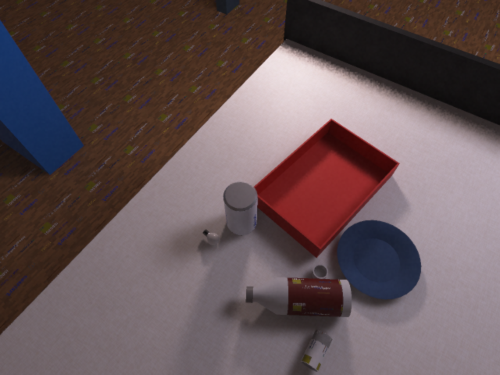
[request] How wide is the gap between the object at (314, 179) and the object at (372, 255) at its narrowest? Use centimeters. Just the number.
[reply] 0.7
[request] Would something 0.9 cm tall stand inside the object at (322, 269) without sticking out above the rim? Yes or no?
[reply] Yes.
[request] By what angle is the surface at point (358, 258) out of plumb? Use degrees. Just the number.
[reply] 90
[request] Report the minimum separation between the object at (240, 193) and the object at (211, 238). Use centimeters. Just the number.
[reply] 2.9
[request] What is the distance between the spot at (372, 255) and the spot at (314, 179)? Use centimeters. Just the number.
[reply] 21.6
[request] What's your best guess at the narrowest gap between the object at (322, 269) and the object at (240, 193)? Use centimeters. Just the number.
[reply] 14.9
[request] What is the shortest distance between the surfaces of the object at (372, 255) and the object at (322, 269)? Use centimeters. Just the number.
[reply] 2.6
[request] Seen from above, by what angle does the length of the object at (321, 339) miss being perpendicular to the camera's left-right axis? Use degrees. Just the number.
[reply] 32
